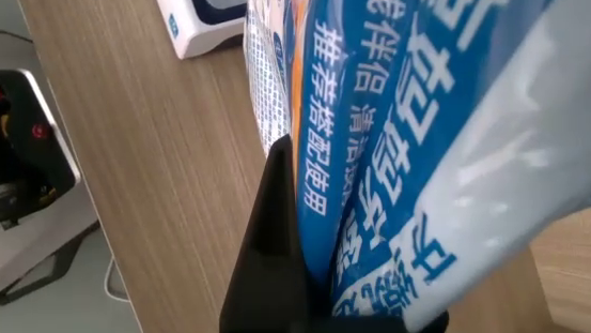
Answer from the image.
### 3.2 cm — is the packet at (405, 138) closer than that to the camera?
No.

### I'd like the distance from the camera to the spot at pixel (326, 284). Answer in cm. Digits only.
8.1

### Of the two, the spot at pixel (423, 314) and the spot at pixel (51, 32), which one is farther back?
spot at pixel (51, 32)

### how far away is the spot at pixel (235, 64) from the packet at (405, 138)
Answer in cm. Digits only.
30.9

